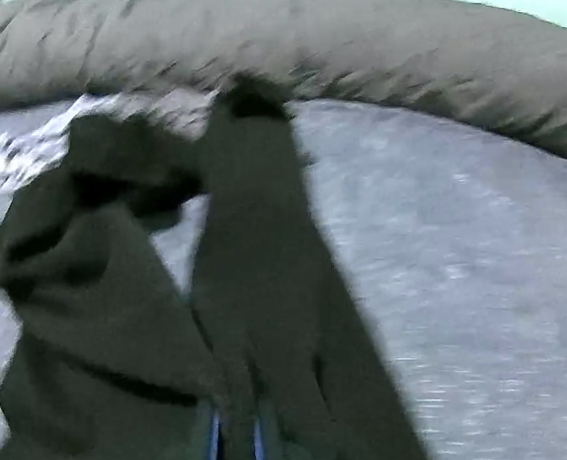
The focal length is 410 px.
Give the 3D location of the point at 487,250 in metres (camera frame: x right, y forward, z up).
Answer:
(0.223, 0.412, -0.013)

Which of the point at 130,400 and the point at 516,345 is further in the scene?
the point at 516,345

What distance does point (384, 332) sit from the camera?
0.318 meters

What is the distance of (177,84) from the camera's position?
23.54 inches

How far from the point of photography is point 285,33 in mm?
592

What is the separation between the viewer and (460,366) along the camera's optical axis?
0.297 metres

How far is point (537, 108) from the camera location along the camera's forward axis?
56.0cm

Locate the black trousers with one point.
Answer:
[100, 316]

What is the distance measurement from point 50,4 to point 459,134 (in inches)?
30.17

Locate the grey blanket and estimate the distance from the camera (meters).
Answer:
(301, 42), 0.588 meters

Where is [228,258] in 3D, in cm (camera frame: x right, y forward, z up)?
(-4.2, 31.4, -2.1)

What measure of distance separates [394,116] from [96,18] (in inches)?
20.25

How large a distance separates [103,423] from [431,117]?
0.613 m

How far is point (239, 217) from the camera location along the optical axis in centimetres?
35.9

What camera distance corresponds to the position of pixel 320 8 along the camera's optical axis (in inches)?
24.27

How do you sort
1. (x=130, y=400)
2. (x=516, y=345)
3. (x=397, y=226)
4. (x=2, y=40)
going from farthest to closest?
(x=2, y=40)
(x=397, y=226)
(x=516, y=345)
(x=130, y=400)

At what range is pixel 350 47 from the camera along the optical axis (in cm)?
58.3

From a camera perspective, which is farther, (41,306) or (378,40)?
(378,40)

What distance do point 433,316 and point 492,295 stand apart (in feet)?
0.261
